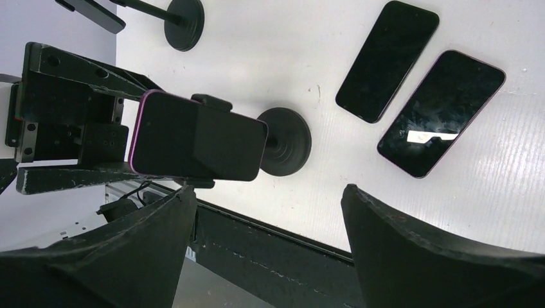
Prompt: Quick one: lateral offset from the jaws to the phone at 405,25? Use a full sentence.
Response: The side-to-side move that centers the gripper on the phone at 405,25 is 0.166 m right.

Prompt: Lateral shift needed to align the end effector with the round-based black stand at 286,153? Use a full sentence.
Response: The side offset from the fingertips to the round-based black stand at 286,153 works out to 0.024 m right.

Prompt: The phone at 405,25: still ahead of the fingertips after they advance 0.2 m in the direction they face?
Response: yes

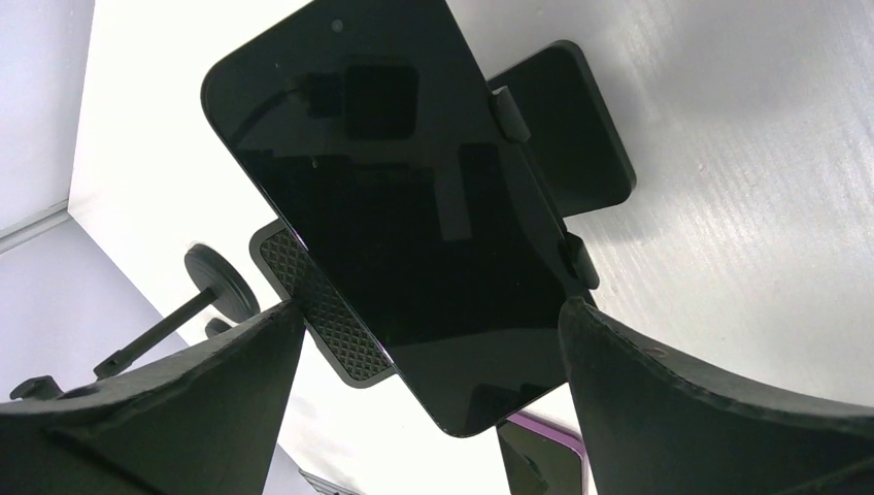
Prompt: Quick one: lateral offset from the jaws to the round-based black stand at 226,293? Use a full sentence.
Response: The side-to-side move that centers the gripper on the round-based black stand at 226,293 is 0.242 m left.

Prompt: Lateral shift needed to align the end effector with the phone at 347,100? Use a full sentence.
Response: The side offset from the fingertips to the phone at 347,100 works out to 0.023 m left.

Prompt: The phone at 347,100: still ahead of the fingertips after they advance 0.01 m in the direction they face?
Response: yes

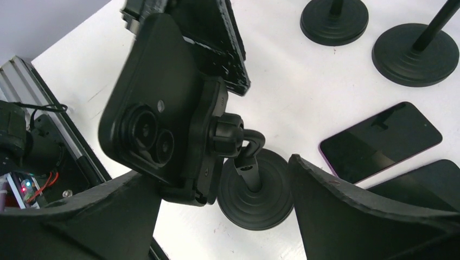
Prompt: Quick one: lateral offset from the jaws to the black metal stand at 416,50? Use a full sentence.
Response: The side-to-side move that centers the gripper on the black metal stand at 416,50 is 0.282 m right.

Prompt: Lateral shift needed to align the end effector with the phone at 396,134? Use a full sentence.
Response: The side offset from the fingertips to the phone at 396,134 works out to 0.229 m right.

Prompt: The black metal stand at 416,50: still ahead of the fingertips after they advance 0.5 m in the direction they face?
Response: no

